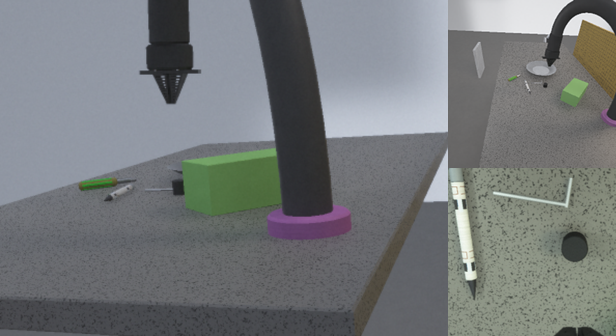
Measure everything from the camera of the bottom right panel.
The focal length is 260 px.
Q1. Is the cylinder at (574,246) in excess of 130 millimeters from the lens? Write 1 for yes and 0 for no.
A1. 1

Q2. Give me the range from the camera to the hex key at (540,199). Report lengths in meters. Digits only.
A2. 0.231

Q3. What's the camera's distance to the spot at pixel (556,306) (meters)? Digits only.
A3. 0.261

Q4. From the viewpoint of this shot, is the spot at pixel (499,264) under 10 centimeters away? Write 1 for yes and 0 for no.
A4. 0

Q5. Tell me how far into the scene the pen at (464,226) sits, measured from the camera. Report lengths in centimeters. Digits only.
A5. 24.2

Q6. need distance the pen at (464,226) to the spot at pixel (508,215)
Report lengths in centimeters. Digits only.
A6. 4.1

